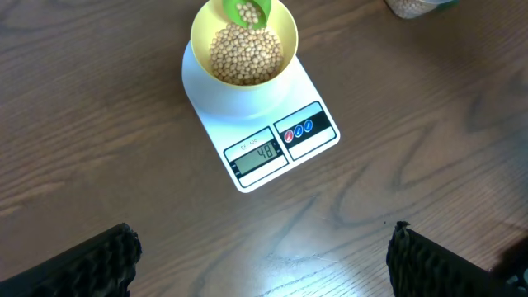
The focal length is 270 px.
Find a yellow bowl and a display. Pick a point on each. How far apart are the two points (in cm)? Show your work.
Yellow bowl: at (211, 21), depth ≈ 31.9 cm
Display: at (252, 160), depth ≈ 34.0 cm
Difference in the image plane ≈ 17.4 cm
Depth difference = 34.0 - 31.9 = 2.1 cm
Straight-line distance = √(difference in the image plane² + depth difference²) = √(17.4² + 2.1²) = 17.5 cm
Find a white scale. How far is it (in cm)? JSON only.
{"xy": [265, 143], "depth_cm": 34.2}
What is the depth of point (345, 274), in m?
0.339
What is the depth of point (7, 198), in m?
0.341
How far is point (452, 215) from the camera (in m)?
0.354
